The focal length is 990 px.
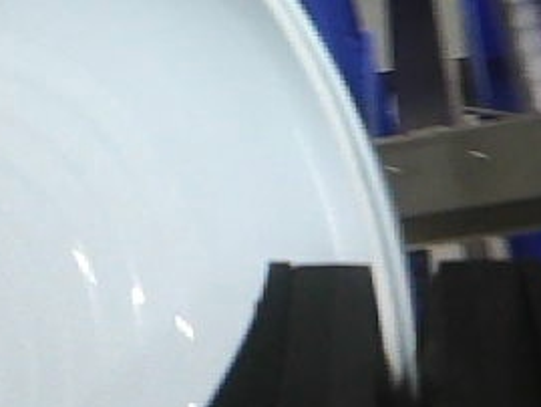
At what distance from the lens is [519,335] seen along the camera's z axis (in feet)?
0.325

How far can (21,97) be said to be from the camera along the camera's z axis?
0.527 feet

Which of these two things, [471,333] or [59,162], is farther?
[59,162]

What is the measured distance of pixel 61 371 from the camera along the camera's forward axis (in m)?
0.162

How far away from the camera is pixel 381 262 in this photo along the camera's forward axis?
11.8 centimetres

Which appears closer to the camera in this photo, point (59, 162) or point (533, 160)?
point (59, 162)

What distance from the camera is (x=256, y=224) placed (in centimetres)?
14.6

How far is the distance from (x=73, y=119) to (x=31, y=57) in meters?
0.012

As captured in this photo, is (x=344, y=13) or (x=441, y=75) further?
(x=441, y=75)

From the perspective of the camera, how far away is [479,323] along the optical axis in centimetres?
10.1

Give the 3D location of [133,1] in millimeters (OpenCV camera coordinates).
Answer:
(-20, -30, 147)

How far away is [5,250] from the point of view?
165 millimetres

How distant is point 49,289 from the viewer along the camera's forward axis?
0.162 metres

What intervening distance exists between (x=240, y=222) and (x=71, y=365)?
0.118 ft

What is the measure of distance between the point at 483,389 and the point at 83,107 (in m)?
0.085

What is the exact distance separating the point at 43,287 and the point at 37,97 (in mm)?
29

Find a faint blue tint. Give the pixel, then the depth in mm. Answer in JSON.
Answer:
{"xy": [17, 218], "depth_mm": 163}

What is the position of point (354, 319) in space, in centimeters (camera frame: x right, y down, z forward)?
(0.9, 1.2, 10.6)
